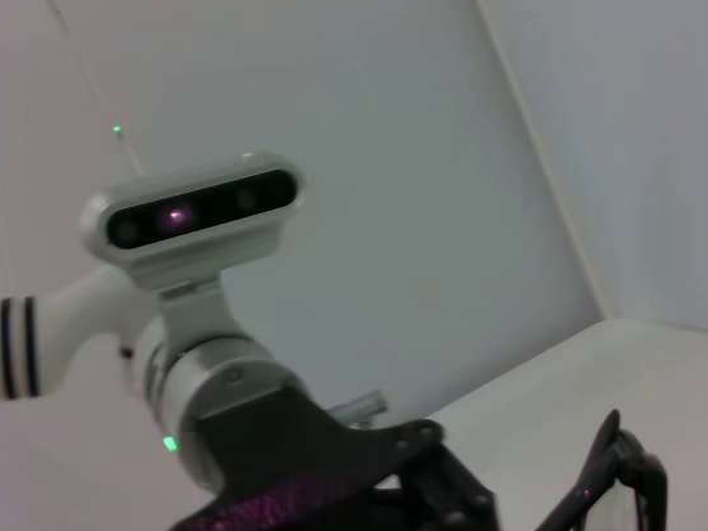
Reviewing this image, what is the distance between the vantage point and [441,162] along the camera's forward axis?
28.55 inches

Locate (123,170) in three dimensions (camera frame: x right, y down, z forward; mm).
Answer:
(-195, -81, 665)

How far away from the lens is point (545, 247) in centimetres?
75.5

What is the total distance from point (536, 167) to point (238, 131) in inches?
11.20

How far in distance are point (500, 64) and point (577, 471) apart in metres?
0.382

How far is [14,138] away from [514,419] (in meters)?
0.470

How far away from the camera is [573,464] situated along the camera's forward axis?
1.788ft

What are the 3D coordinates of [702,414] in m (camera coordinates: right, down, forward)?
(0.240, 0.103, 0.539)

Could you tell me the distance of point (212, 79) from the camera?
0.671 meters

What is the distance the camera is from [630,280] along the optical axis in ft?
2.333

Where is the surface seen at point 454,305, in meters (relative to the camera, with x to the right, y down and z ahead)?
(0.096, 0.038, 0.743)

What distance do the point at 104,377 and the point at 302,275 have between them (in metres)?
0.193

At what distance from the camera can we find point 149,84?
2.165 ft

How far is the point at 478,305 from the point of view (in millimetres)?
748

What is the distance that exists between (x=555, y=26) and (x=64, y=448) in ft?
1.791

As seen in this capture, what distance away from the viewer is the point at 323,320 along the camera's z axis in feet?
2.358

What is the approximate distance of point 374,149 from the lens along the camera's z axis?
71.0cm

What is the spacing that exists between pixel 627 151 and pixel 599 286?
173mm
